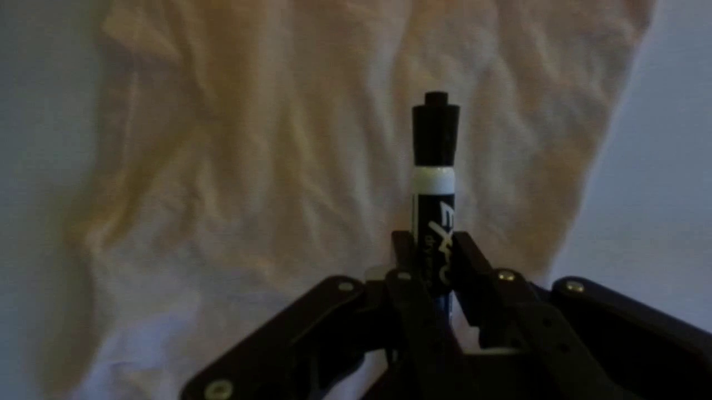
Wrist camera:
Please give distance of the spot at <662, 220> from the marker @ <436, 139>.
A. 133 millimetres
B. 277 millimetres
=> A. 133 millimetres
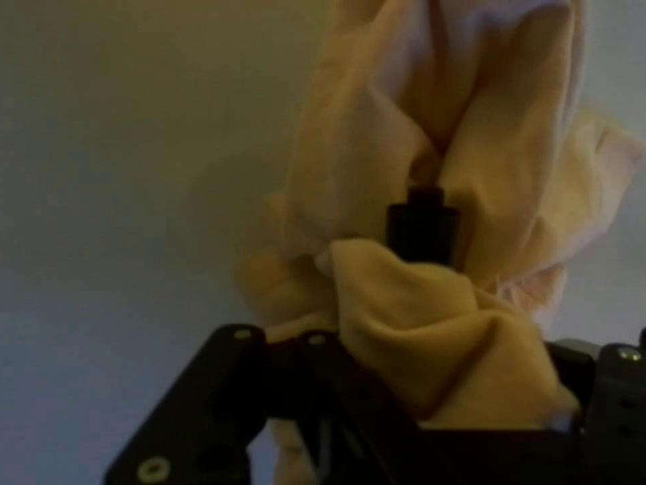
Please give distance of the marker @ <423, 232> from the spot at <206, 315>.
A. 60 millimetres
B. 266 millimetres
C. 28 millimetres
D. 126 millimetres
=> D. 126 millimetres
